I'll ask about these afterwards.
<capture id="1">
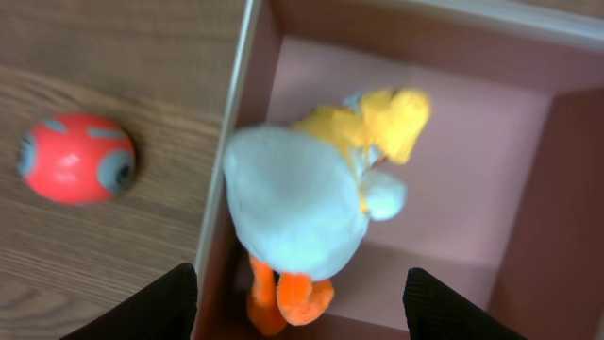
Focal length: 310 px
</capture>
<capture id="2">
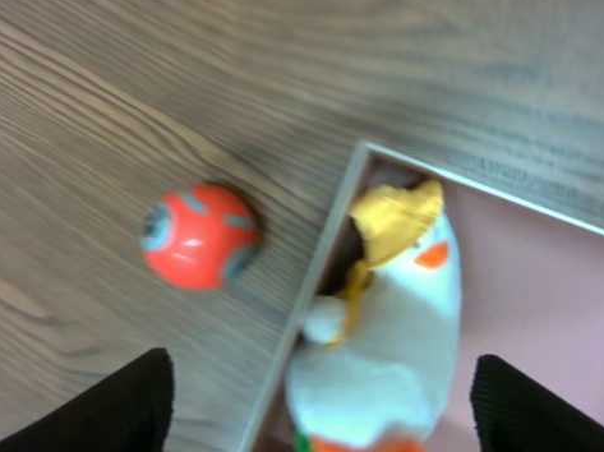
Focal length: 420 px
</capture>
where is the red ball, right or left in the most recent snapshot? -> Left
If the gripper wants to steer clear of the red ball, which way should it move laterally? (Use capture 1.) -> Right
